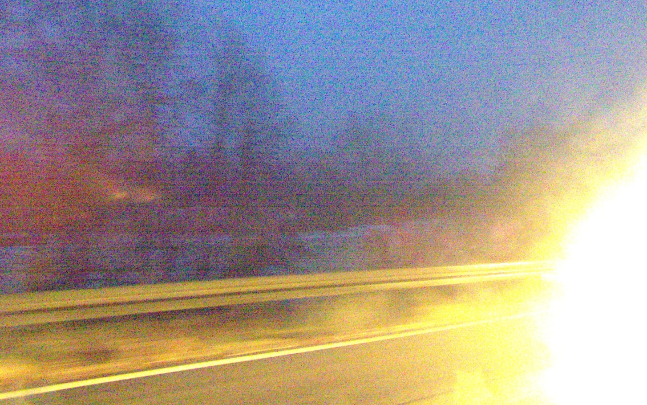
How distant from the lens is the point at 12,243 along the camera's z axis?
64.7ft

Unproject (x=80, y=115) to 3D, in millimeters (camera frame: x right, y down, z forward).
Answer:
(-13269, -4573, 24198)

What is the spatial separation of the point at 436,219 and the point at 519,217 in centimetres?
3006

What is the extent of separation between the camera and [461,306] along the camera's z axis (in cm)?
729

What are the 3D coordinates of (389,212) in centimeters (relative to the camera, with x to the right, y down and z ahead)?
(478, 71, 3175)

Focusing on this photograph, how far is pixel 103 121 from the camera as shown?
21391 mm

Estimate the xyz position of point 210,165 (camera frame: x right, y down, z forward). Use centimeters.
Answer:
(-768, -243, 2998)

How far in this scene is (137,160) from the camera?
21118 millimetres

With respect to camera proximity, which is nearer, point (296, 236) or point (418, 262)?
point (418, 262)

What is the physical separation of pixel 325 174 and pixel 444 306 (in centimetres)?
2510

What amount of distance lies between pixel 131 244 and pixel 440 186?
3546 cm

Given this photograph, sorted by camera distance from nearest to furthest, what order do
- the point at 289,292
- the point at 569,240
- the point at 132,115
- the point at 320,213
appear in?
the point at 289,292, the point at 569,240, the point at 132,115, the point at 320,213

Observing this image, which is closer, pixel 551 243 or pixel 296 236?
pixel 551 243

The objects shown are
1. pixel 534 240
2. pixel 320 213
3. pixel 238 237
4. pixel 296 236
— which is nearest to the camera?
pixel 534 240

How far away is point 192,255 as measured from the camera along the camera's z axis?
34.1m

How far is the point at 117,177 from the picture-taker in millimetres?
21231

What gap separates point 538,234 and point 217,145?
72.3 feet

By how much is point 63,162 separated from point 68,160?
3.23m

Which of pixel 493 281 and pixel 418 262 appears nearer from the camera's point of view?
pixel 418 262

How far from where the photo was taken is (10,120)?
1681cm

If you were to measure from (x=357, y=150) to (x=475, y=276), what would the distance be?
25.3 meters

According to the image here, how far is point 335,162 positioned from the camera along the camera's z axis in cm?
3237

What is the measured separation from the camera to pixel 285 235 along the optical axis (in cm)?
4277
